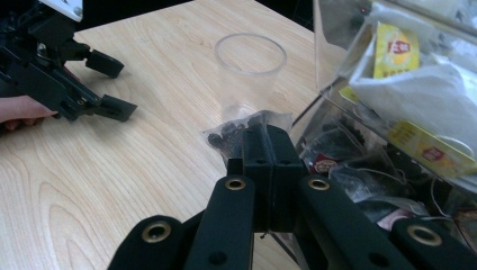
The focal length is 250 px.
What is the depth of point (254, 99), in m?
0.26
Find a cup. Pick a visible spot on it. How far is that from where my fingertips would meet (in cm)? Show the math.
Where the fingertips would meet: pixel (257, 149), depth ≈ 11.2 cm
Cup: pixel (251, 55), depth ≈ 26.9 cm
Forward = object depth − fingertip depth = 26.9 − 11.2 = 15.7 cm
Right of the fingertips ≈ 0.6 cm
Down from the fingertips ≈ -9.4 cm
Total distance = √(forward² + right² + down²) = √(15.7² + 0.6² + (-9.4)²) = 18.3 cm
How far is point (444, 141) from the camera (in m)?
0.10
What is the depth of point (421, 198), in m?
0.15
